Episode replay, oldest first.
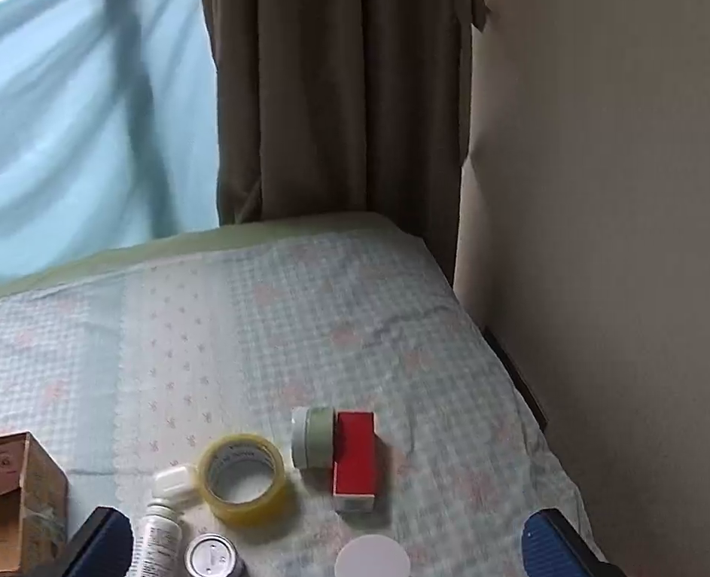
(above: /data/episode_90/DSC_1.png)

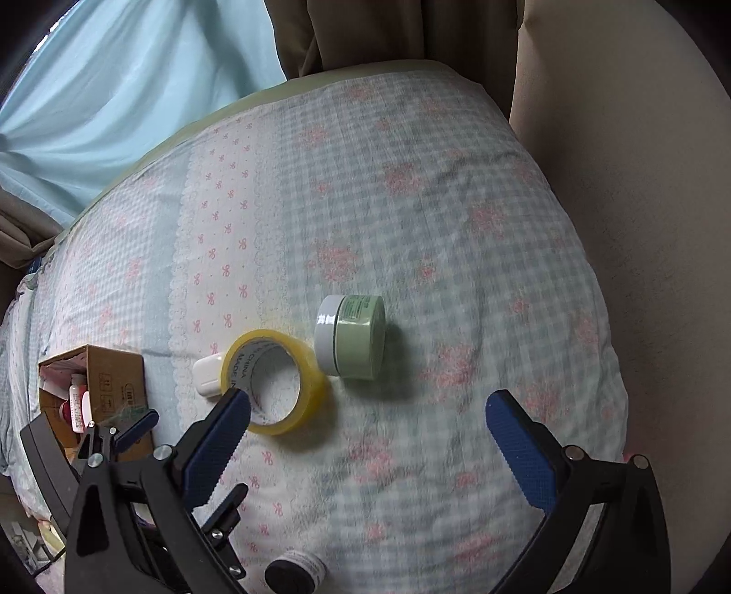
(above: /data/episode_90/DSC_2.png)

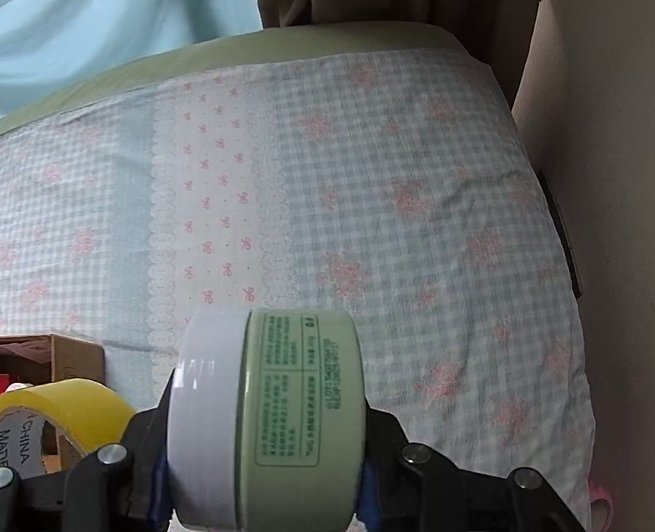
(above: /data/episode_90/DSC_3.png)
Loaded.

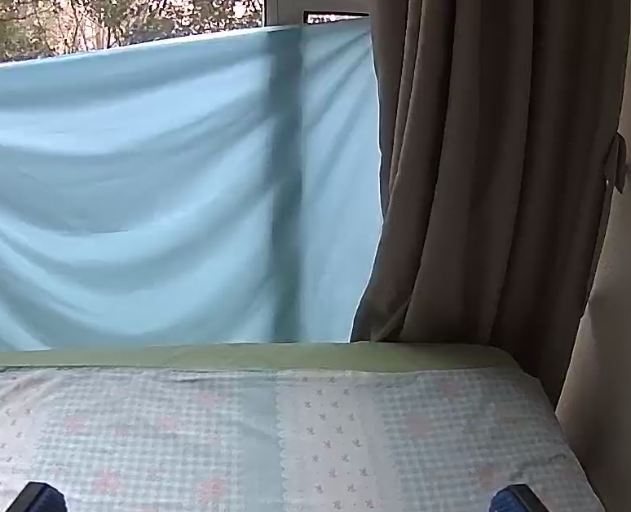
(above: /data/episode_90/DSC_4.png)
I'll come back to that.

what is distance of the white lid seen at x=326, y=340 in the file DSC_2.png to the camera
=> From where the picture was taken, the white lid seen at x=326, y=340 in the file DSC_2.png is about 20.3 cm away.
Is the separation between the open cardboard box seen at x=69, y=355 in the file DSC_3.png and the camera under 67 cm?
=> yes
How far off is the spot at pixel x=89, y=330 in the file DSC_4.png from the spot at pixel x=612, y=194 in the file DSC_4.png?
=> A string stretched from the spot at pixel x=612, y=194 in the file DSC_4.png to the spot at pixel x=89, y=330 in the file DSC_4.png would measure 125.6 cm.
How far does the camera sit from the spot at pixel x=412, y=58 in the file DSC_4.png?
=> From the look of it, the spot at pixel x=412, y=58 in the file DSC_4.png is 78.8 cm from the camera.
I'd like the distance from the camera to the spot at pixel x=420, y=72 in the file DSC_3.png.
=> The distance between the camera and the spot at pixel x=420, y=72 in the file DSC_3.png comes out to 51.7 cm.
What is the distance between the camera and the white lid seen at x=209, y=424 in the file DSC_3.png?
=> The range from the camera to the white lid seen at x=209, y=424 in the file DSC_3.png is 7.3 cm.
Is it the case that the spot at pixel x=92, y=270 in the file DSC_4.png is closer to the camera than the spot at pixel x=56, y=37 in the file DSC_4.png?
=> no
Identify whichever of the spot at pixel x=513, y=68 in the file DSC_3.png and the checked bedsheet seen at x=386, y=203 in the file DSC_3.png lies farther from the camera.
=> From the camera's viewpoint, the farther of the spot at pixel x=513, y=68 in the file DSC_3.png and the checked bedsheet seen at x=386, y=203 in the file DSC_3.png is the spot at pixel x=513, y=68 in the file DSC_3.png.
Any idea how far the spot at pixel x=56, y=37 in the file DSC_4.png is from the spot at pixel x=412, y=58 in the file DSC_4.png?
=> Between the spot at pixel x=56, y=37 in the file DSC_4.png and the spot at pixel x=412, y=58 in the file DSC_4.png, the distance is 74.7 cm.
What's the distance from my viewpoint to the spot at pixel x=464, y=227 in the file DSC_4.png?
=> The depth of the spot at pixel x=464, y=227 in the file DSC_4.png is 91.1 cm.
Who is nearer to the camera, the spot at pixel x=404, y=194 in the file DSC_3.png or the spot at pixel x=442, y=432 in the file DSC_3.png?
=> In the comparison between the spot at pixel x=404, y=194 in the file DSC_3.png and the spot at pixel x=442, y=432 in the file DSC_3.png, the closer to the camera is the spot at pixel x=442, y=432 in the file DSC_3.png.
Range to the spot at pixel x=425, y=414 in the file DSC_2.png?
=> From the lens, the spot at pixel x=425, y=414 in the file DSC_2.png is about 23.5 cm away.
